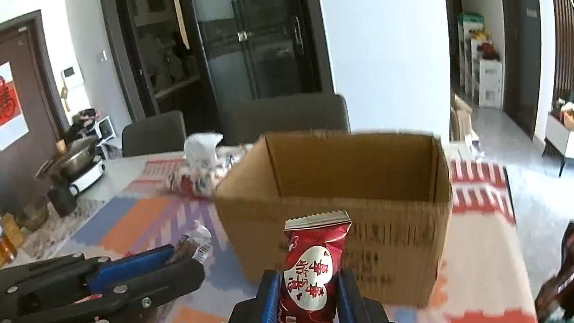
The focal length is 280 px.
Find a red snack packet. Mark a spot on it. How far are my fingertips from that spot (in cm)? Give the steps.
Where the fingertips would meet: at (309, 278), depth: about 12.9 cm
Red snack packet: at (307, 310), depth: about 10.5 cm
Forward = object depth - fingertip depth = 10.5 - 12.9 = -2.4 cm
Right of the fingertips: about -0.1 cm
Down from the fingertips: about 0.6 cm
Distance = sqrt(forward^2 + right^2 + down^2) = sqrt((-2.4)^2 + (-0.1)^2 + 0.6^2) = 2.5 cm
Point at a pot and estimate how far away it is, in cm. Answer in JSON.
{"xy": [69, 163], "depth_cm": 70.4}
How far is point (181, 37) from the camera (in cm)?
283.8
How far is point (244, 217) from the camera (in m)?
0.278
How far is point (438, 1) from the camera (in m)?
0.962
